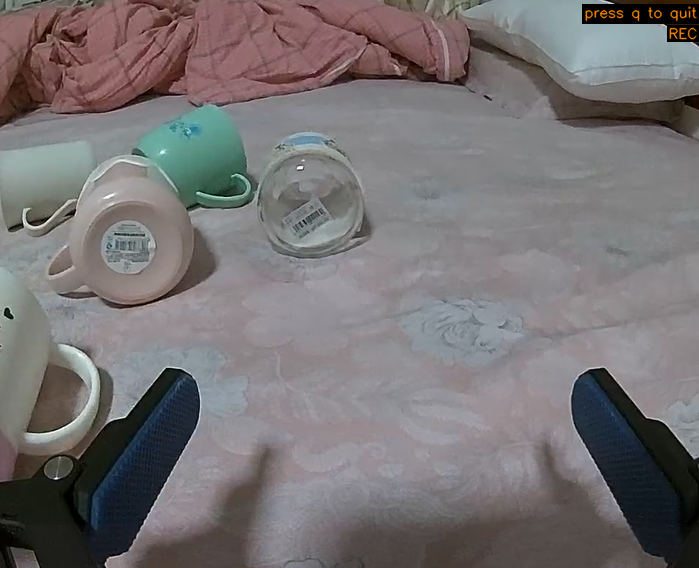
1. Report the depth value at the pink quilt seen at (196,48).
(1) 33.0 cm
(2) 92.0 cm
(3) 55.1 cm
2
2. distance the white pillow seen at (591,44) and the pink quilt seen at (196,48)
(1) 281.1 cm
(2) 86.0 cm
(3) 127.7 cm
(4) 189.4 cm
2
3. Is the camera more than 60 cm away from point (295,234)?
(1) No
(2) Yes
1
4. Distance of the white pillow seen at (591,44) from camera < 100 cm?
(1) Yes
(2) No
1
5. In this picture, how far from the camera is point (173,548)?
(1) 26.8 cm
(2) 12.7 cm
2
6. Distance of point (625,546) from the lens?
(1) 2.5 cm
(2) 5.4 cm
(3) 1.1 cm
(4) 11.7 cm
4
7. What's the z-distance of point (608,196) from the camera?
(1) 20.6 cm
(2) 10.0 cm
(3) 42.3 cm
3
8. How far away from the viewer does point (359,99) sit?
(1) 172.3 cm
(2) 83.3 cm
2
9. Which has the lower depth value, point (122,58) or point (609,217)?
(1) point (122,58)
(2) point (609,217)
2
